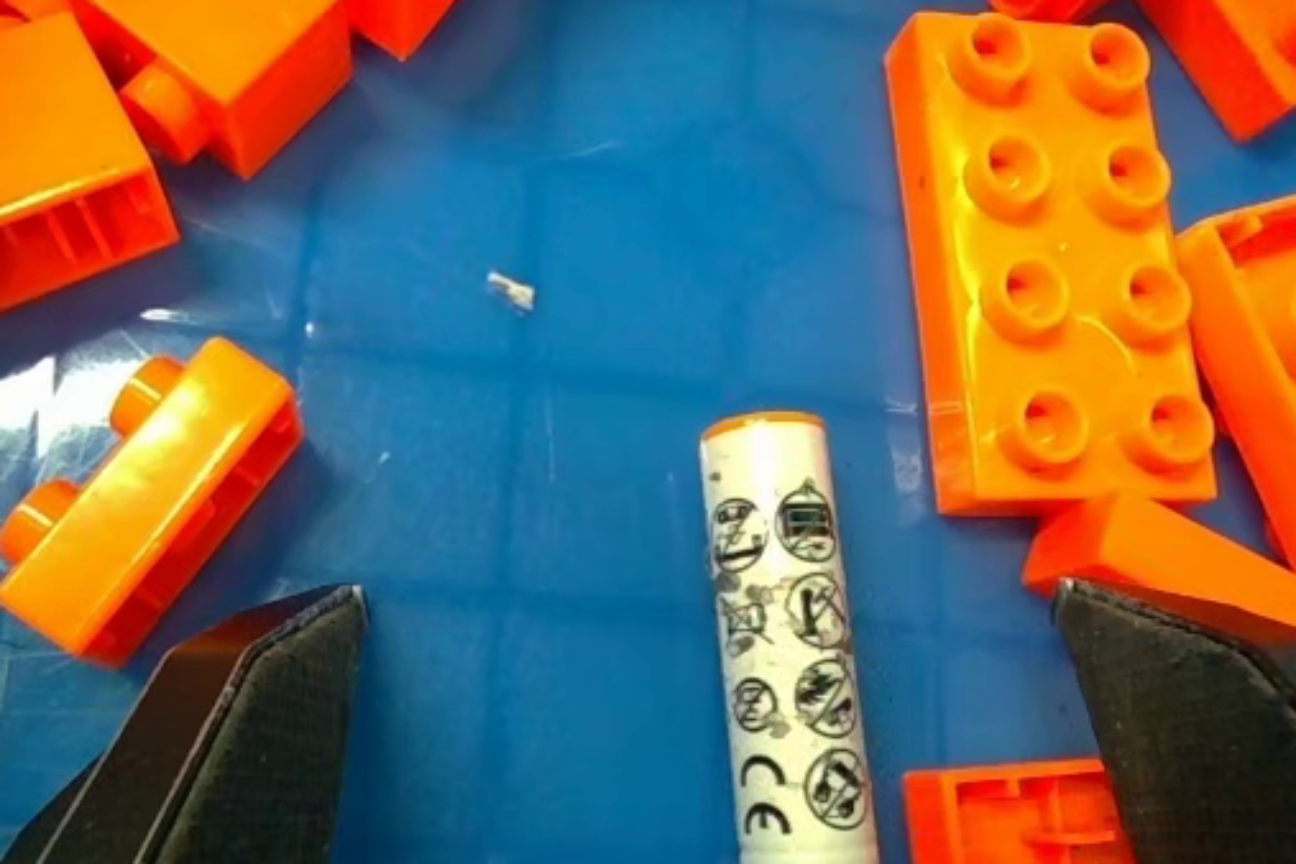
- For the battery, the stationary target, which direction must the orange toy brick at pixel (1054, 300) be moved horizontally in the image?
A: left
B: right
- A
- Check this for me: is the orange toy brick at pixel (1054, 300) wider than 2 centimeters?
A: No
B: Yes
- B
- In the frame, which way do you look from the battery to find the orange toy brick at pixel (1054, 300): down or up?
A: down
B: up
- B
